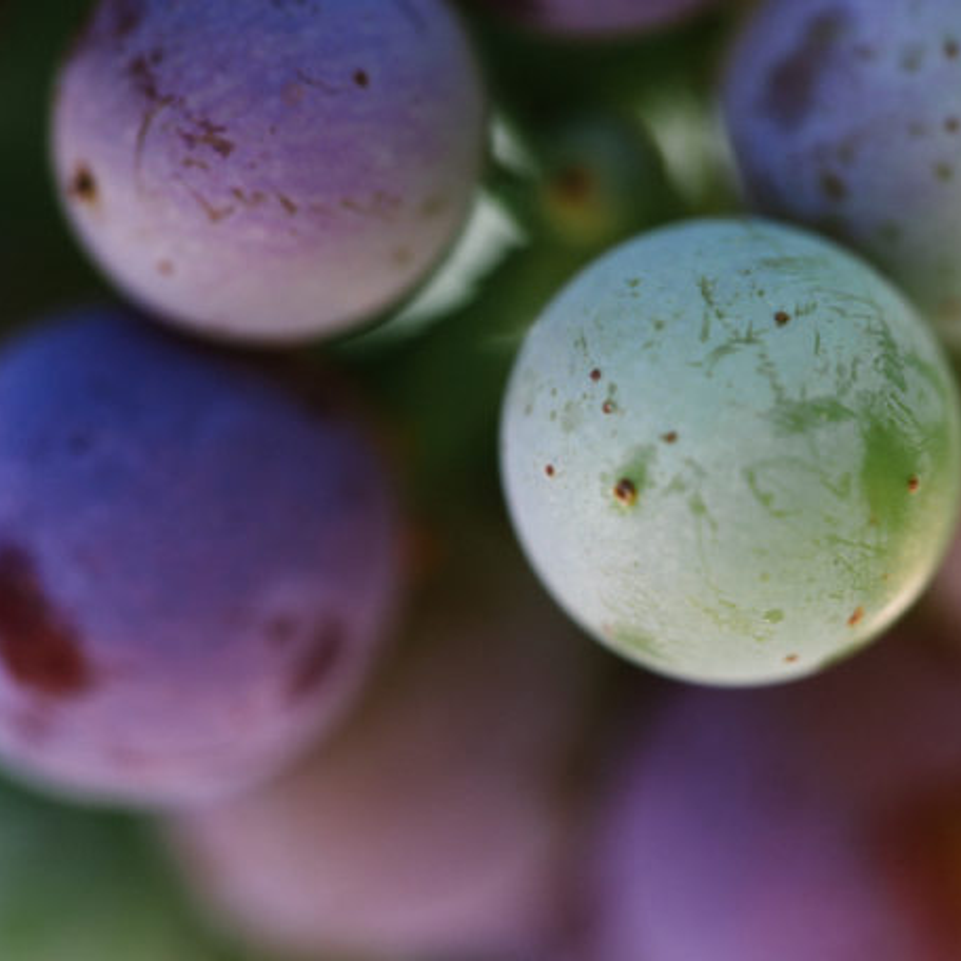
The physical width of the green grape @ (734, 452) comes out to 11mm.
